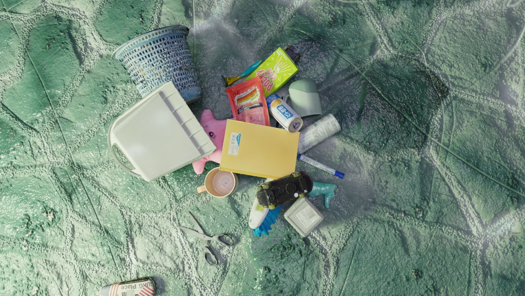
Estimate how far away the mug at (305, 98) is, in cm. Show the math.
Edges: (300, 79), (308, 116)
Physical size across the view ≈ 11.0 cm
Apparent size = √((308 − 300)² + (116 − 79)²) = 38 px
Focal length ≈ 380 px
Distance = focal length × physical size / apparent size = 380 × 11.0 / 38 = 110.0 cm
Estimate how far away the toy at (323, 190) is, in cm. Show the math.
Edges: (312, 186), (334, 196)
Physical size across the view ≈ 6.9 cm
Apparent size = √((334 − 312)² + (196 − 186)²) = 24 px
Distance = focal length × physical size / apparent size = 380 × 6.9 / 24 = 109.2 cm
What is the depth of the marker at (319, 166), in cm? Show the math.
Edges: (297, 155), (344, 177)
Physical size across the view ≈ 15.0 cm
Apparent size = √((344 − 297)² + (177 − 155)²) = 52 px
Distance = focal length × physical size / apparent size = 380 × 15.0 / 52 = 109.6 cm
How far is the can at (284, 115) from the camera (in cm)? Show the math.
Edges: (266, 97), (299, 129)
Physical size across the view ≈ 13.1 cm
Apparent size = √((299 − 266)² + (129 − 97)²) = 46 px
Distance = focal length × physical size / apparent size = 380 × 13.1 / 46 = 108.2 cm
